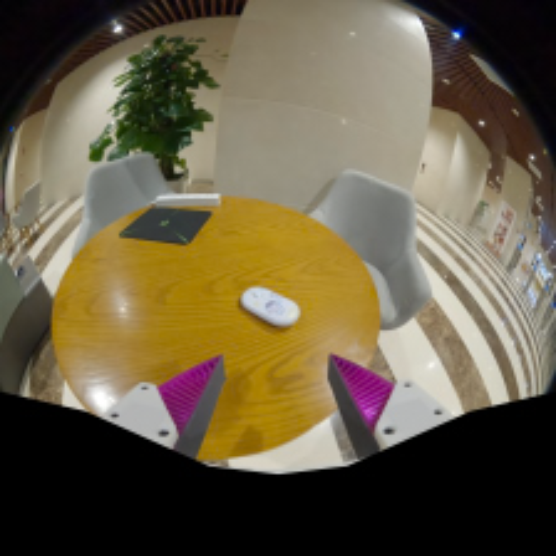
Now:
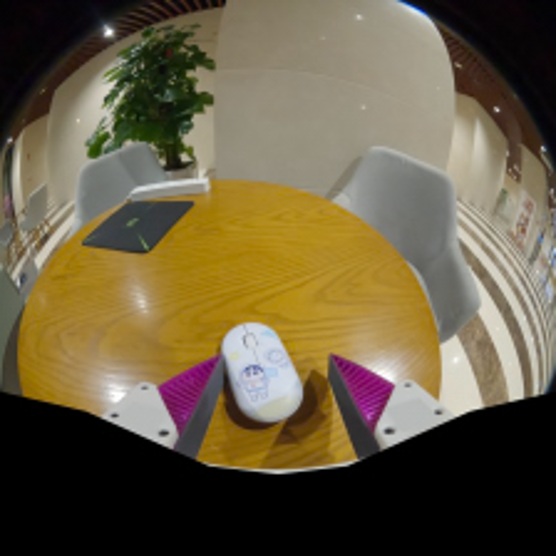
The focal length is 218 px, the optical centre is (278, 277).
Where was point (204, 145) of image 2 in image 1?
[191, 156]
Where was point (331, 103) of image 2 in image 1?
[313, 132]
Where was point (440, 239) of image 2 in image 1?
[400, 246]
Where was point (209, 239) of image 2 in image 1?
[231, 238]
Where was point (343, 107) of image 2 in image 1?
[323, 136]
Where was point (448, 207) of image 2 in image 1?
[407, 219]
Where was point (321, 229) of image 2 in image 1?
[302, 235]
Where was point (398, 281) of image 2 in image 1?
[351, 266]
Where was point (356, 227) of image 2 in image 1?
[325, 234]
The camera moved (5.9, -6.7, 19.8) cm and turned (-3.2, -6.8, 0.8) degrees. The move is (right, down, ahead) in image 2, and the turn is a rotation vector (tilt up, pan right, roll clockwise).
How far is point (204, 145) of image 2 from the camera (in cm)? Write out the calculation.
Same point in image 1: (191, 156)
Lens distortion: too large to triangulate
Estimated depth ≈ 313.5 cm
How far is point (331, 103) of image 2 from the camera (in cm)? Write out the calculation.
Same point in image 1: (313, 132)
Lens distortion: too large to triangulate
Estimated depth ≈ 72.2 cm
